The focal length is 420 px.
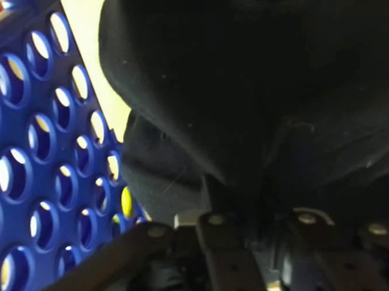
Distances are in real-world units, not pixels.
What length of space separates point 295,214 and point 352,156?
45 millimetres

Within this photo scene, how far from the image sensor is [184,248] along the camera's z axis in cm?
12.1

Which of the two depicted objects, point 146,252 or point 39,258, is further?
point 39,258

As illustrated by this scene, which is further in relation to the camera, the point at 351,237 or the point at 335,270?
the point at 351,237

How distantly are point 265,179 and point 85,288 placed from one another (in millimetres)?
82

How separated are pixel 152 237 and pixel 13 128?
118mm

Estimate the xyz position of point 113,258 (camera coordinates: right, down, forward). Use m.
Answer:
(-0.020, 0.029, 0.105)

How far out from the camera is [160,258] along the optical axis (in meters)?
0.113

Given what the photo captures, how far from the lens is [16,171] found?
0.667ft

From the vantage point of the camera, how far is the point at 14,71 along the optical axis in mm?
210

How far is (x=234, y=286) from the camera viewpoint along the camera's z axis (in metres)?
0.091

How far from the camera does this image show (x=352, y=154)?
0.163 meters

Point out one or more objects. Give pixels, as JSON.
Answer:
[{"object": "hat", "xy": [282, 85]}]

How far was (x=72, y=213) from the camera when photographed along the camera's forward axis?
24.6cm

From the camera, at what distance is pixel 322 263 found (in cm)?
10.0

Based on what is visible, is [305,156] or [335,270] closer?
[335,270]

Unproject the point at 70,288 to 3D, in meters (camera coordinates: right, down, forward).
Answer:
(-0.028, 0.033, 0.095)

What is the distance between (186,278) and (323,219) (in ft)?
0.147
